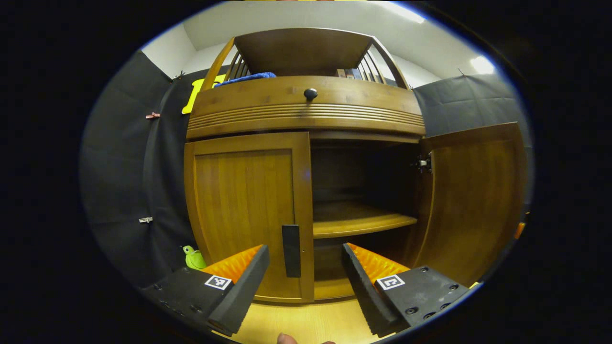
[request] What's the distance to the shelf near [358, 222] from the camera position in cm?
[reply] The shelf near [358, 222] sits 32.2 cm from the camera.
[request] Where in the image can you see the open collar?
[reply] This photo doesn't show any open collar.
[request] Point to a blue cloth.
[reply] [247, 78]
[request] The green toy or pixel [376, 103], farther from camera?
[reply] Seen from the camera, of the green toy and pixel [376, 103] the further one is the green toy.
[request] When you look at this picture and think about how far things are from the camera, which would you say is nearer, pixel [315, 278] or the wooden shoe cabinet near [306, 110]?
[reply] Between pixel [315, 278] and the wooden shoe cabinet near [306, 110], the one more in the foreground is the wooden shoe cabinet near [306, 110].
